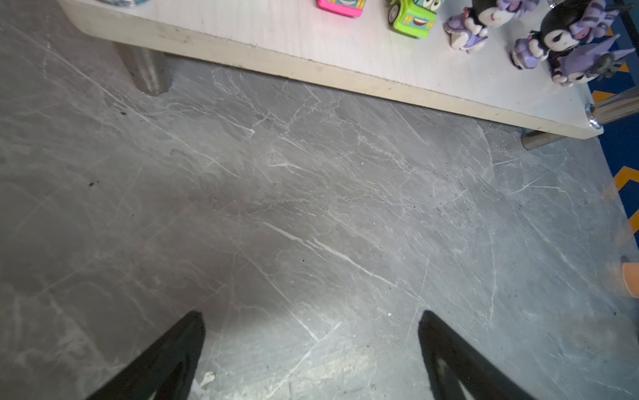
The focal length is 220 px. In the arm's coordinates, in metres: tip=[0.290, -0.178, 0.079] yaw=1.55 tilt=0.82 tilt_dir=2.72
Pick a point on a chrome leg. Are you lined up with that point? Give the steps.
Chrome leg: at (145, 61)
Going straight down, the gripper lands at: (275, 300)
Gap right in the picture ≈ -0.088 m
Gap up in the picture ≈ 0.125 m
Picture right, in the arm's axes = (cos(yaw), sin(yaw)) = (cos(1.55), sin(1.55)) = (0.021, 1.000)
Picture up, in the arm's axes = (-sin(yaw), cos(yaw)) = (-1.000, 0.021)
Move = gap right * picture right + gap up * picture up = -0.088 * (0.021, 1.000) + 0.125 * (-1.000, 0.021) = (-0.127, -0.085) m
Target = tip + move = (0.290, -0.178) + (-0.127, -0.085) = (0.163, -0.263) m
Distance to move = sqrt((-0.127)^2 + (-0.085)^2) = 0.153 m
Lined up (within 0.02 m)? 0.153 >= 0.02, so no
